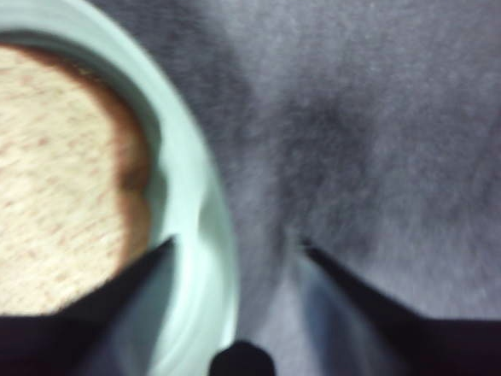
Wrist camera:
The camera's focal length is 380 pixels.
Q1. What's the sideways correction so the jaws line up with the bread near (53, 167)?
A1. Left: 6.7 centimetres.

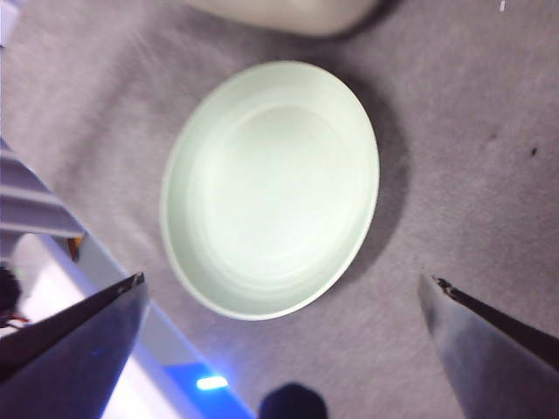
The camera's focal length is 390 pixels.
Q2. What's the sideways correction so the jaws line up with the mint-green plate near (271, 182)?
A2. Left: 1.2 centimetres.

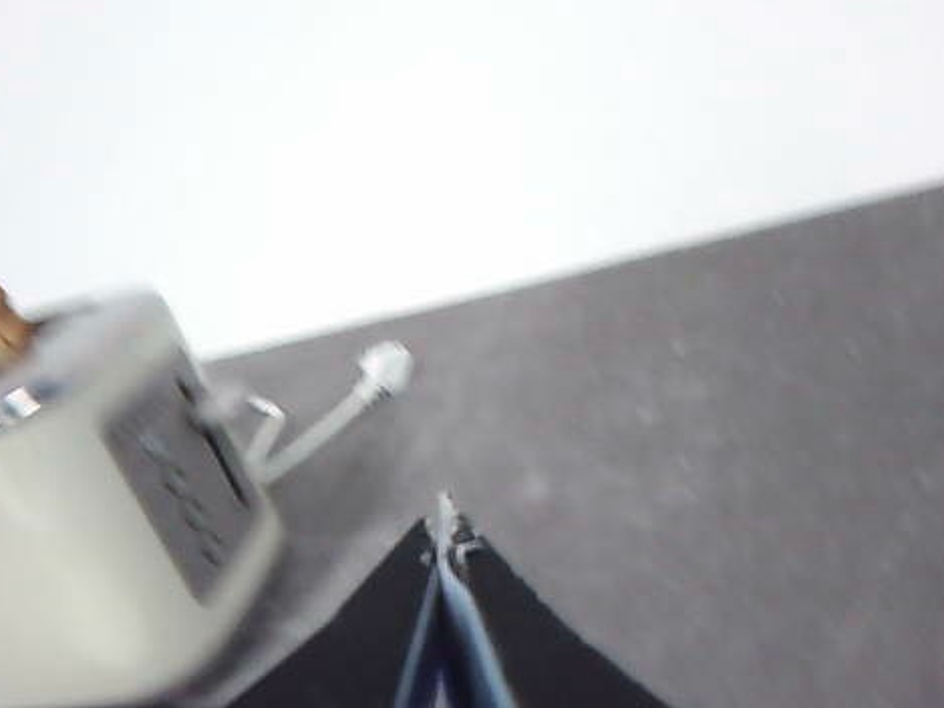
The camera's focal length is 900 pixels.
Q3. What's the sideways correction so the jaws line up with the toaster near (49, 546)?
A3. Left: 17.8 centimetres.

